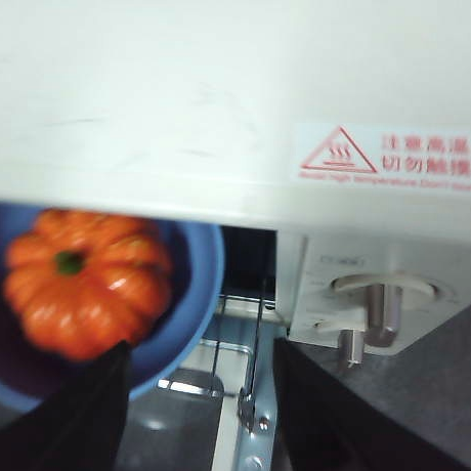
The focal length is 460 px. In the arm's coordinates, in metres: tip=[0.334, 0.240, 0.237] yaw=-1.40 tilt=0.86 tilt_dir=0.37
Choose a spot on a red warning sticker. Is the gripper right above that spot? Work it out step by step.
Red warning sticker: pixel (413, 159)
Going straight down, the gripper lands at: (260, 422)
Error right in the image ≈ 0.062 m
Error up in the image ≈ 0.054 m
Image right, in the arm's axes = (cos(yaw), sin(yaw)) = (cos(-1.40), sin(-1.40)) = (0.170, -0.985)
Image up, in the arm's axes = (-sin(yaw), cos(yaw)) = (0.985, 0.170)
Move = error right × image right + error up × image up = 0.062 × (0.170, -0.985) + 0.054 × (0.985, 0.170) = (0.064, -0.052) m
New position = tip + move = (0.334, 0.240) + (0.064, -0.052) = (0.398, 0.188) m
Length of the move = √(0.064² + (-0.052)²) = 0.082 m
Lined up (within 0.02 m)? 0.082 ≥ 0.02, so no
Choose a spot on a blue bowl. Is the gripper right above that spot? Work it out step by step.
Blue bowl: pixel (17, 374)
Going straight down, the gripper lands at: (260, 422)
Error right in the image ≈ -0.101 m
Error up in the image ≈ 0.012 m
Image right, in the arm's axes = (cos(yaw), sin(yaw)) = (cos(-1.40), sin(-1.40)) = (0.170, -0.985)
Image up, in the arm's axes = (-sin(yaw), cos(yaw)) = (0.985, 0.170)
Move = error right × image right + error up × image up = -0.101 × (0.170, -0.985) + 0.012 × (0.985, 0.170) = (-0.005, 0.102) m
New position = tip + move = (0.334, 0.240) + (-0.005, 0.102) = (0.329, 0.342) m
Length of the move = √((-0.005)² + 0.102²) = 0.102 m
Lined up (within 0.02 m)? 0.102 ≥ 0.02, so no
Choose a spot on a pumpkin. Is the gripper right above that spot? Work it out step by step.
Pumpkin: pixel (87, 287)
Going straight down, the gripper lands at: (260, 422)
Error right in the image ≈ -0.064 m
Error up in the image ≈ 0.046 m
Image right, in the arm's axes = (cos(yaw), sin(yaw)) = (cos(-1.40), sin(-1.40)) = (0.170, -0.985)
Image up, in the arm's axes = (-sin(yaw), cos(yaw)) = (0.985, 0.170)
Move = error right × image right + error up × image up = -0.064 × (0.170, -0.985) + 0.046 × (0.985, 0.170) = (0.034, 0.071) m
New position = tip + move = (0.334, 0.240) + (0.034, 0.071) = (0.368, 0.311) m
Length of the move = √(0.034² + 0.071²) = 0.079 m
Lined up (within 0.02 m)? 0.079 ≥ 0.02, so no
